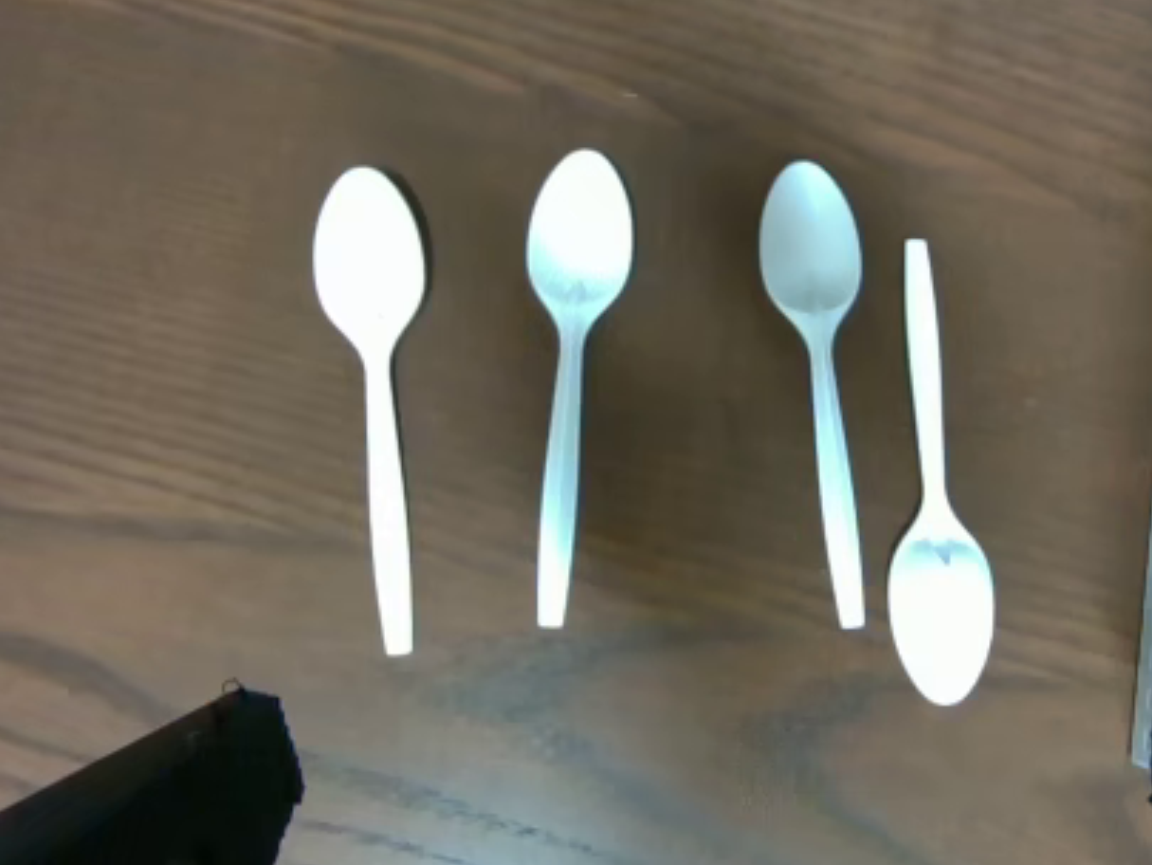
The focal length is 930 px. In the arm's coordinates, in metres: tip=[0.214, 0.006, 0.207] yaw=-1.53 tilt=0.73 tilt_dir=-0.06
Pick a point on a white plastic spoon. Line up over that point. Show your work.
White plastic spoon: at (368, 234)
Where the gripper would land: (644, 692)
Gap right in the image ≈ -0.102 m
Gap up in the image ≈ 0.154 m
Image right, in the arm's axes = (cos(yaw), sin(yaw)) = (cos(-1.53), sin(-1.53)) = (0.041, -0.999)
Image up, in the arm's axes = (-sin(yaw), cos(yaw)) = (0.999, 0.041)
Move = gap right × image right + gap up × image up = -0.102 × (0.041, -0.999) + 0.154 × (0.999, 0.041) = (0.150, 0.108) m
Target = tip + move = (0.214, 0.006) + (0.150, 0.108) = (0.364, 0.114) m
Length of the move = √(0.150² + 0.108²) = 0.185 m
Lined up before the move (within 0.02 m)? 0.185 ≥ 0.02, so no
